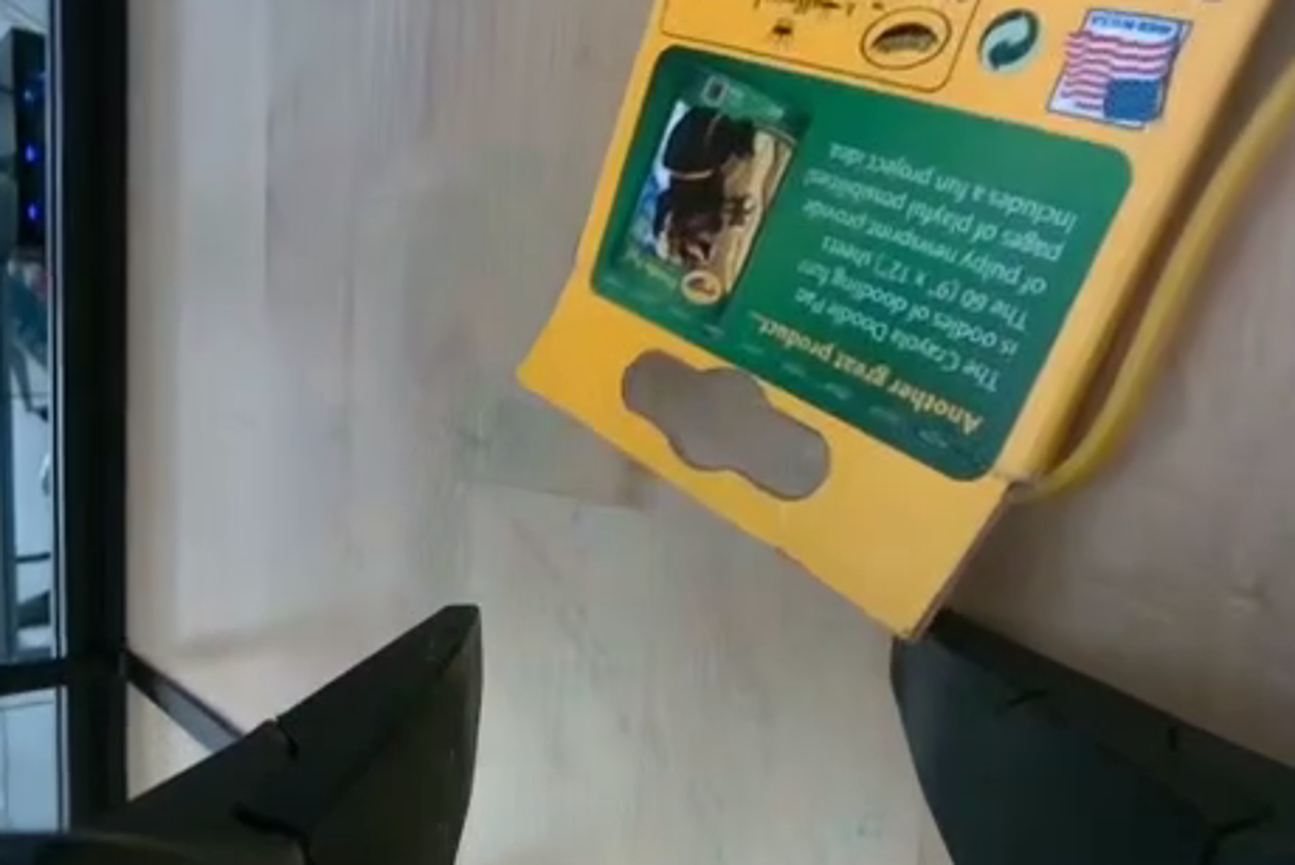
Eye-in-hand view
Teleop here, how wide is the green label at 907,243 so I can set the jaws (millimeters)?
Roughly 32mm.
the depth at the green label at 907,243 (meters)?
Roughly 0.092m.
